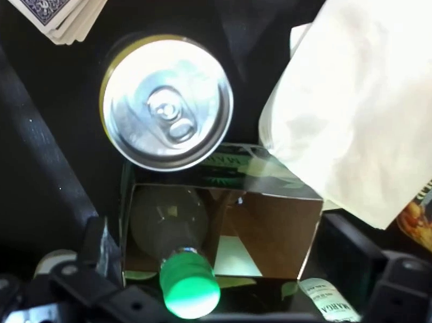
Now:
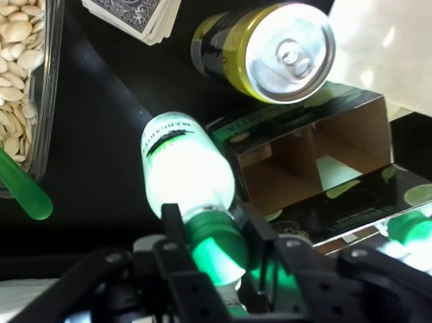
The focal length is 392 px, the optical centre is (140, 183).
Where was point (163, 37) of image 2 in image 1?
[75, 40]
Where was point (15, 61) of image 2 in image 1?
out of view
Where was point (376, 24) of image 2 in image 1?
[323, 100]
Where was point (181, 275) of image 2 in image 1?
on the gripper
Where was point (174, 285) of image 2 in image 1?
on the gripper
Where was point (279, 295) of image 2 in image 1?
on the gripper
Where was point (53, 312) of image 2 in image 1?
on the gripper
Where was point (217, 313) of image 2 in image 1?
on the gripper
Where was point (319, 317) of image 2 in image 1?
on the gripper
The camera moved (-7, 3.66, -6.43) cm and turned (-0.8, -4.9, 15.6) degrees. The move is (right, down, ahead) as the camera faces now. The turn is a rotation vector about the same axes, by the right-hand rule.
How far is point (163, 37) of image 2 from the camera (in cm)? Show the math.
In image 1: (75, 40)
Lens distortion: small
With the camera's turn undone = (75, 40) rotated by (0.8, 4.9, -15.6) degrees = (72, 54)
Disparity in x = 72 - 163 = -91 px
Pixels from centre = 72 - 140 = -68 px
Depth = (focal length * move right - pixels from centre * move ahead) / disparity = (392 * (-7) - (-68) * (-6.43)) / (-91) = (-2744 - 437.24) / (-91) = -3181.24 / (-91) = 35.0 cm
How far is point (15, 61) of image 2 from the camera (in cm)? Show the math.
In image 1: out of view, so can't triangulate
Depth by eye: about 30.2 cm
